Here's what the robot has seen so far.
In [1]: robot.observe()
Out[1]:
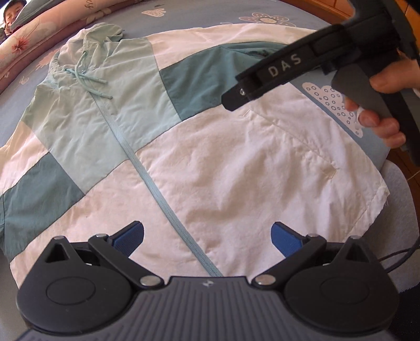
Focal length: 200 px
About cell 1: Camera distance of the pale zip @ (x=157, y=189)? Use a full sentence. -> The pale zip @ (x=157, y=189) lies at roughly 205 mm from the camera.
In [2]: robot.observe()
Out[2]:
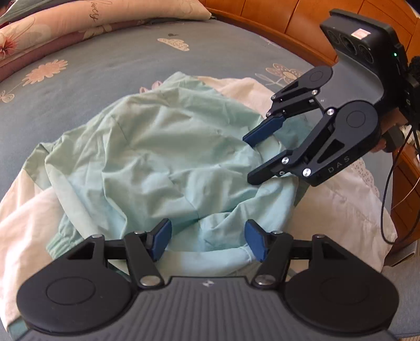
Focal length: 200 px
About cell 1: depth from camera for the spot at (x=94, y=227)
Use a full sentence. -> Along the camera's viewing axis, the spot at (x=94, y=227) is 190 mm out.
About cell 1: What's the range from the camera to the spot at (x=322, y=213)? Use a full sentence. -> Seen from the camera, the spot at (x=322, y=213) lies at a depth of 193 mm.
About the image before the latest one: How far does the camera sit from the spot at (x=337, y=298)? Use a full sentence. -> Looking through the camera, the spot at (x=337, y=298) is about 43 mm away.
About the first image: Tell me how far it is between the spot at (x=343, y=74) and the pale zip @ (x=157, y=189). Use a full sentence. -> The distance separating the spot at (x=343, y=74) and the pale zip @ (x=157, y=189) is roughly 212 mm.
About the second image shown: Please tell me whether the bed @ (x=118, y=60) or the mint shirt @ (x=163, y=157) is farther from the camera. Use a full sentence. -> Between the bed @ (x=118, y=60) and the mint shirt @ (x=163, y=157), the object deeper in the scene is the bed.
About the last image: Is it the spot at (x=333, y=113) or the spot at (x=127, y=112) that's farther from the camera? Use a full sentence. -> Ranking the spot at (x=333, y=113) and the spot at (x=127, y=112) by depth, the farther comes out as the spot at (x=127, y=112).
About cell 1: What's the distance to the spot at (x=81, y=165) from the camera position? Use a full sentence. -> The camera sees the spot at (x=81, y=165) at a depth of 222 mm.
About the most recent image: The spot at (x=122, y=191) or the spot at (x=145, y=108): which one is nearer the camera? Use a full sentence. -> Between the spot at (x=122, y=191) and the spot at (x=145, y=108), the lens is nearest to the spot at (x=122, y=191).
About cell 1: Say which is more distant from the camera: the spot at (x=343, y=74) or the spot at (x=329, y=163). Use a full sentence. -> Of the spot at (x=343, y=74) and the spot at (x=329, y=163), the more distant from the viewpoint is the spot at (x=329, y=163).
